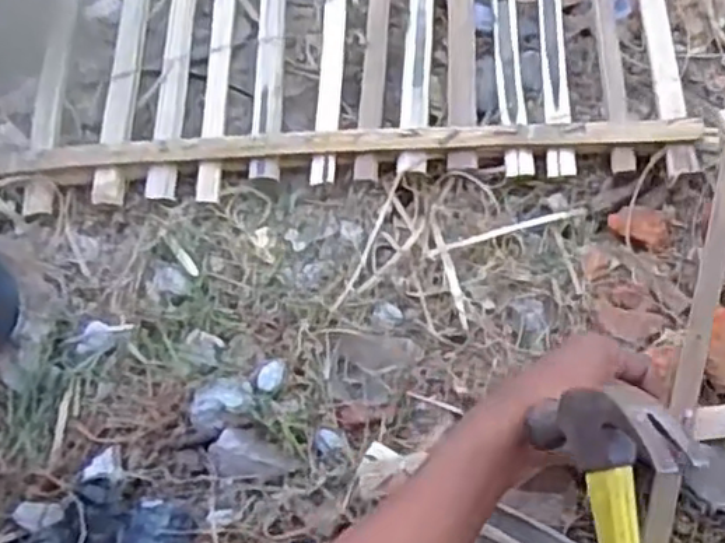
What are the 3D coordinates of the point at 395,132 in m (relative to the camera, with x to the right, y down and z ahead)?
(0.026, -0.101, 0.611)

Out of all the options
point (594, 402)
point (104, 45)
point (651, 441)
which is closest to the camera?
point (651, 441)

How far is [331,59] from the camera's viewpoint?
663 millimetres

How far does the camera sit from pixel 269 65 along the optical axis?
2.201 feet

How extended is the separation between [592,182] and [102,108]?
373 mm

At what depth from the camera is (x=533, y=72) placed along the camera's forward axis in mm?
637

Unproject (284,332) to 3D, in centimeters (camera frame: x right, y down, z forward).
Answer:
(-4.8, 4.0, 58.2)

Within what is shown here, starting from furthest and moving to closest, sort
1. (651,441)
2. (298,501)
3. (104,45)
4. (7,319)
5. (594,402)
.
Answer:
(104,45) → (7,319) → (298,501) → (594,402) → (651,441)

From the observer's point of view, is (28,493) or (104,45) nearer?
(28,493)

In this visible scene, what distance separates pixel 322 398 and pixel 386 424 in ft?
0.149

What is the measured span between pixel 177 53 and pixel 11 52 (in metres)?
0.139

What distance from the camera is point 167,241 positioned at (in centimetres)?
62.8

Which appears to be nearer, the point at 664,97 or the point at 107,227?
the point at 664,97

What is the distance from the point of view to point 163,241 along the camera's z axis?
2.065 feet

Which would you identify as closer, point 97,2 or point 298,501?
point 298,501

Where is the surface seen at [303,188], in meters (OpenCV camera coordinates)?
(-0.040, -0.062, 0.637)

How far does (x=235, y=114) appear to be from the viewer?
26.38 inches

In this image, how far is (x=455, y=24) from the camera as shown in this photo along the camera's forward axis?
650 millimetres

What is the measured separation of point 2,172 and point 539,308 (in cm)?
40.0

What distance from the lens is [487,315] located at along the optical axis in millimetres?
563

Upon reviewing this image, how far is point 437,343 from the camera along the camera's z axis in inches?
22.25

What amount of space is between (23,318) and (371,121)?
0.268 m

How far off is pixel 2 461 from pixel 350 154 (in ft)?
0.977
